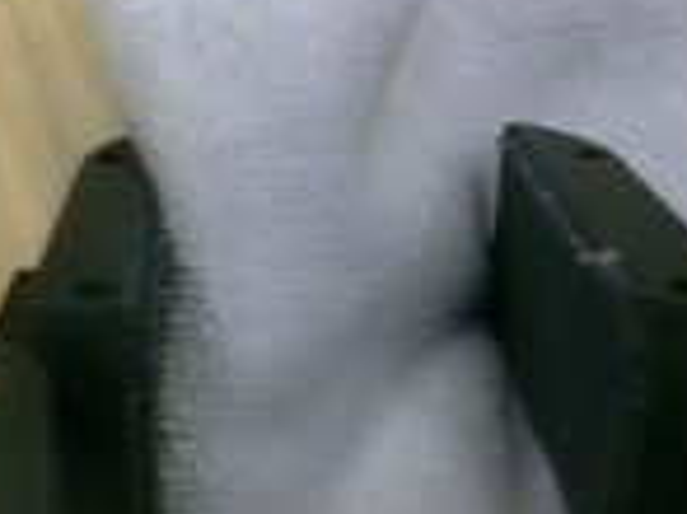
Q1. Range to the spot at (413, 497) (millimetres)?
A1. 89 mm

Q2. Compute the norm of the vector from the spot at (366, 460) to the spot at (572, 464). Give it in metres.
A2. 0.017 m

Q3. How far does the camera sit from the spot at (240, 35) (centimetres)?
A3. 8.8 cm

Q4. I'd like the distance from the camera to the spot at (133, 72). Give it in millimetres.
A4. 87 mm

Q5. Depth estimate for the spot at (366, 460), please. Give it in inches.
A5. 3.5 in

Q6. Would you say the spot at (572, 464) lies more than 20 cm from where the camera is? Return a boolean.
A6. False

